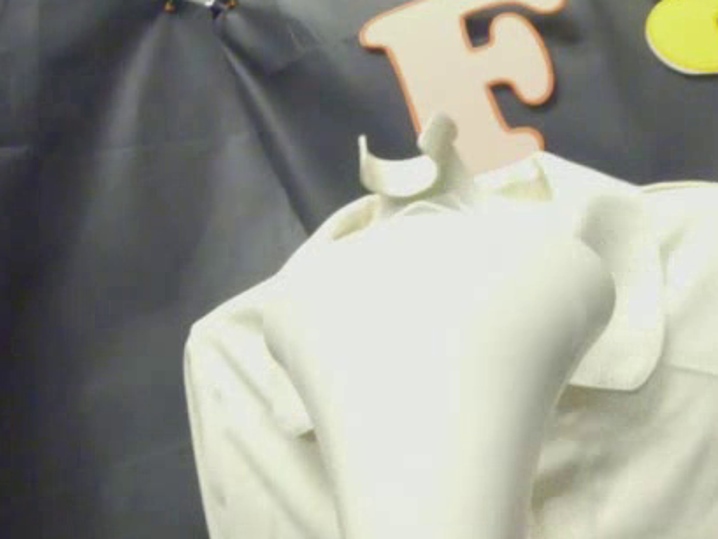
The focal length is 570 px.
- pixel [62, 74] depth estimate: 22 inches
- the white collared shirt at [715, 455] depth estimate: 9 inches
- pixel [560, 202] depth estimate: 11 inches
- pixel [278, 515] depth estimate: 12 inches
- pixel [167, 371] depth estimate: 22 inches
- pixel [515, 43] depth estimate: 26 inches
